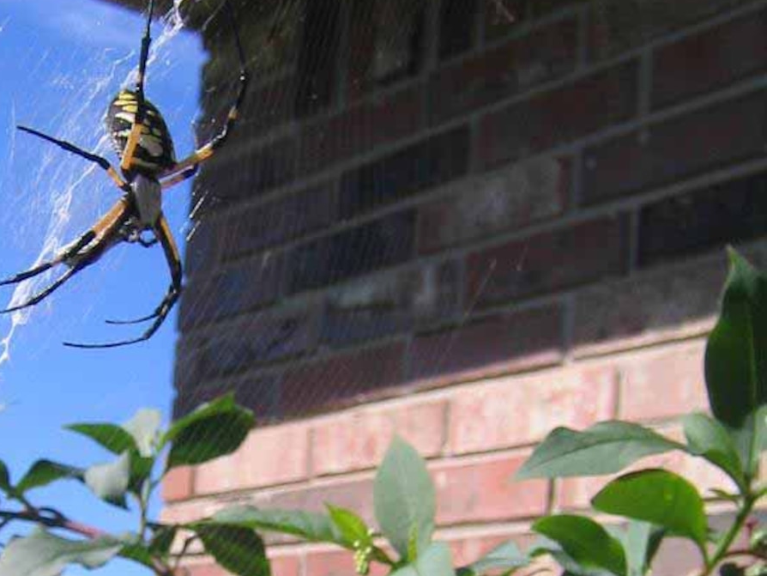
the green leaf at pixel <594, 450> range from camera: 1.20 m
point <379, 335> distance from viewpoint: 1.94 m
range the green leaf at pixel <594, 450> to the red brick at pixel <558, 115>: 0.69 m
the red brick at pixel <558, 115> camera range: 1.82 m
closest between point <244, 53> and point <591, 190>: Point <591, 190>
point <431, 25> range from camera: 1.99 m
